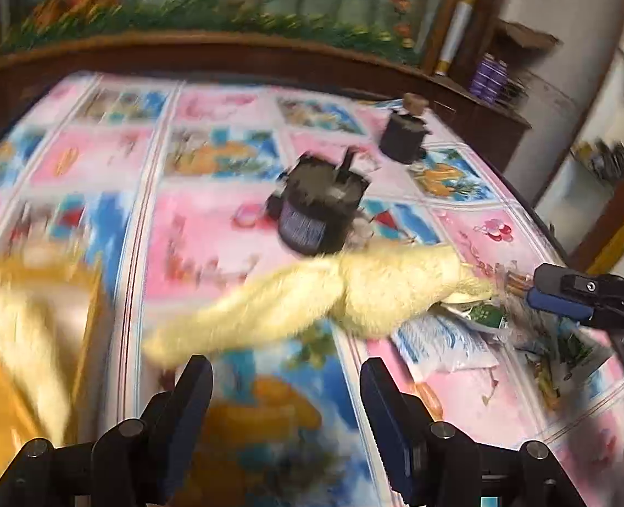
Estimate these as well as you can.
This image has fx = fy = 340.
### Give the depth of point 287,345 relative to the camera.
209mm.

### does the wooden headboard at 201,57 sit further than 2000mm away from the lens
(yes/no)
No.

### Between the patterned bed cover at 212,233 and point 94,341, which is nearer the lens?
Point 94,341.

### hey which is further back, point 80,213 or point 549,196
Point 549,196.

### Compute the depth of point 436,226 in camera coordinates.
355mm.

